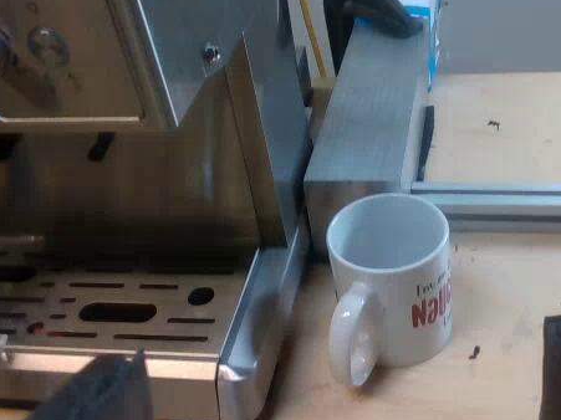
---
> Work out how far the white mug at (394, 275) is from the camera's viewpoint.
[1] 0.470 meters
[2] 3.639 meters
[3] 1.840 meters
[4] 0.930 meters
1
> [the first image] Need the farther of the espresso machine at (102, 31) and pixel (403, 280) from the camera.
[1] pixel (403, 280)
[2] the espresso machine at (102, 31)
1
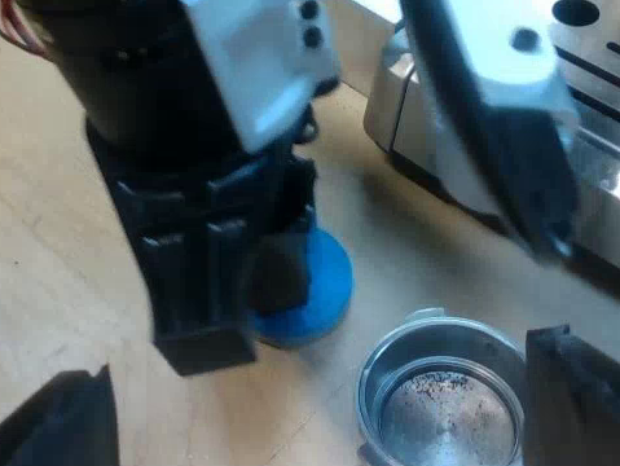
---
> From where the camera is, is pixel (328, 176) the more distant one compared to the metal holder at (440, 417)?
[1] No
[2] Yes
2
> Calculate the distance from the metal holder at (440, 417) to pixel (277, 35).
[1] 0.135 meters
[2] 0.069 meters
1
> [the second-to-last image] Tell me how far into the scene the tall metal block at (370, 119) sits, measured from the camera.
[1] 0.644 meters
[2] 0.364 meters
1
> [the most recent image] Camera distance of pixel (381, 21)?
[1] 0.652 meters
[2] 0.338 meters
2
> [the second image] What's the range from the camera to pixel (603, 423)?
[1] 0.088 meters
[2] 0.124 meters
1
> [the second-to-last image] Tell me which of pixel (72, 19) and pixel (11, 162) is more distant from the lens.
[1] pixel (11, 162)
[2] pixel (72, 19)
1
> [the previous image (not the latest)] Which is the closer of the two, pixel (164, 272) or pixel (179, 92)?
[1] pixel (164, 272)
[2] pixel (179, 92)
2
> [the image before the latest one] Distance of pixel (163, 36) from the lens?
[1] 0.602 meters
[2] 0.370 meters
2
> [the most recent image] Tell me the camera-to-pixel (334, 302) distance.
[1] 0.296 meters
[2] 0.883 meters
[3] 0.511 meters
1
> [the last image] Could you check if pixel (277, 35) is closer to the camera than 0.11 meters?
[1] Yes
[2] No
2
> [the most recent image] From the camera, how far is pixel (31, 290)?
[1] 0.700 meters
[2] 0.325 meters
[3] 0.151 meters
2
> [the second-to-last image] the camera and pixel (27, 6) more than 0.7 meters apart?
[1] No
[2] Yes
1
